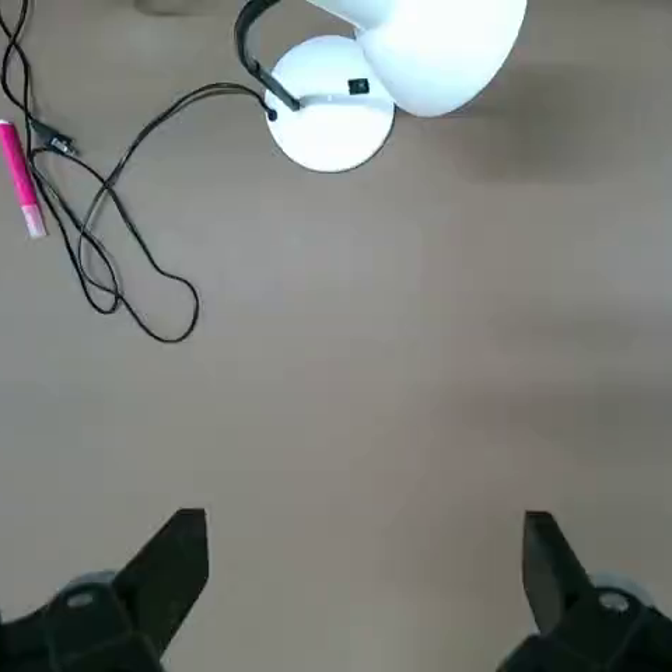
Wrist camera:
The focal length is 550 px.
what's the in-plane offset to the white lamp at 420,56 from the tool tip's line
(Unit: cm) Slide 1.8 centimetres right and 19.1 centimetres up.
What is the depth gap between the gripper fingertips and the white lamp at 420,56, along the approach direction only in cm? Approximately 17.1 centimetres.
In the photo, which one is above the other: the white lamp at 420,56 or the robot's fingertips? In the photo, the white lamp at 420,56 is above the robot's fingertips.
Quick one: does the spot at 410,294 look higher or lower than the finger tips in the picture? The spot at 410,294 is higher in the picture.
